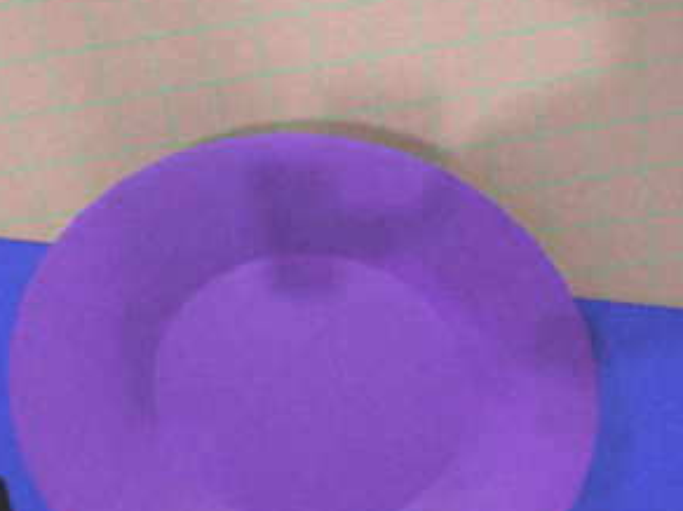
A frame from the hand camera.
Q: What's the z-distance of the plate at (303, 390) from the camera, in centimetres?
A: About 24.1cm.
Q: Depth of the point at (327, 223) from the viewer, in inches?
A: About 8.4in from the camera.
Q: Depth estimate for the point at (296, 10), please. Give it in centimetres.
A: I'd say 20.6cm.
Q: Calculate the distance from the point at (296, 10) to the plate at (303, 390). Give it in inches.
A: 4.7in or so.
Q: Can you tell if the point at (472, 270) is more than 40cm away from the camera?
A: no
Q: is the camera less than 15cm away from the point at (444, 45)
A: no
